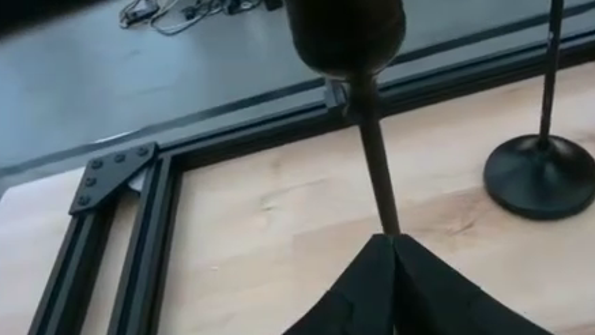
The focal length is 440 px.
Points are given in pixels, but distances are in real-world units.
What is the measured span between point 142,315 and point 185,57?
220.0 centimetres

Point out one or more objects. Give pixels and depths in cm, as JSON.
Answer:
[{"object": "top cup", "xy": [331, 0], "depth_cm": 7.9}]

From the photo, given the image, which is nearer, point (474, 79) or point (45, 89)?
point (474, 79)

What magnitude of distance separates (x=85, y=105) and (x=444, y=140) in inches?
88.50

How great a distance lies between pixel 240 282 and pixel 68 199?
0.20 meters

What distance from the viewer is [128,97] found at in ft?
7.25

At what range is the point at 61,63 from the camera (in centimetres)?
269.0

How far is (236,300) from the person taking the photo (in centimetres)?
29.6

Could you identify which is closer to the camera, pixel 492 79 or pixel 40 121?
pixel 492 79

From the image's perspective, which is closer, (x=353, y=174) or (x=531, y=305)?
(x=531, y=305)

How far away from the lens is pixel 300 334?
0.06 m

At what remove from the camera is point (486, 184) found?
0.29m

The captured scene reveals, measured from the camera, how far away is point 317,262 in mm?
300

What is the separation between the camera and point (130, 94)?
7.270ft

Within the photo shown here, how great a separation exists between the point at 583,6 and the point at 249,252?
2.13m

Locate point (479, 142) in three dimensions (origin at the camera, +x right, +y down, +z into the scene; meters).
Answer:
(0.140, -0.019, 0.324)

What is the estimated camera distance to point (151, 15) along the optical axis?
111.55 inches

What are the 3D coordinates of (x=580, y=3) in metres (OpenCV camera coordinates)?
(1.264, -0.737, 1.843)
